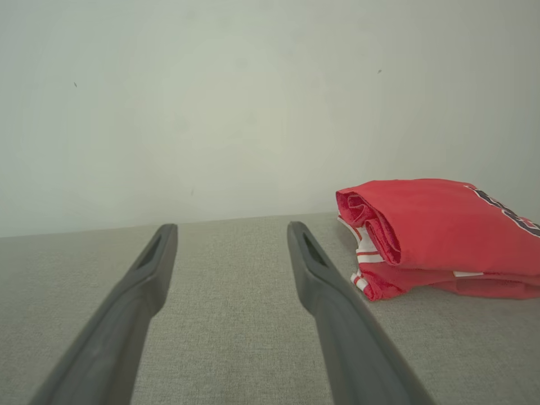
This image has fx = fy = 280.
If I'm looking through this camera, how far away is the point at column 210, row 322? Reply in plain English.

Approximately 24.2 cm.

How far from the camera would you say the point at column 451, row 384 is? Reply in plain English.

Estimated at 19.3 cm.

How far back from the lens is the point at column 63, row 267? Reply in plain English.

Approximately 33.2 cm.

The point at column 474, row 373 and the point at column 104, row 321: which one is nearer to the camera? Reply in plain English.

It's the point at column 104, row 321.

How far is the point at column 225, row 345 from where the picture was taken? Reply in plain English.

Estimated at 22.0 cm.

